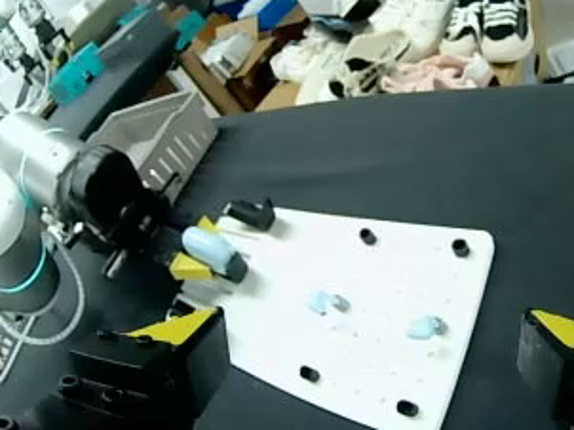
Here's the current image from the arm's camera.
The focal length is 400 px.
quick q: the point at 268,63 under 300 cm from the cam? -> Yes
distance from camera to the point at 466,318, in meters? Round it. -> Approximately 0.24 m.
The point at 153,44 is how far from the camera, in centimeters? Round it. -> 143 cm, roughly.
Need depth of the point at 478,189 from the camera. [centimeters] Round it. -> Looks like 30 cm.
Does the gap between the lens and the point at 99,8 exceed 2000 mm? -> Yes
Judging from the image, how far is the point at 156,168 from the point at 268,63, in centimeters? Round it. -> ~152 cm
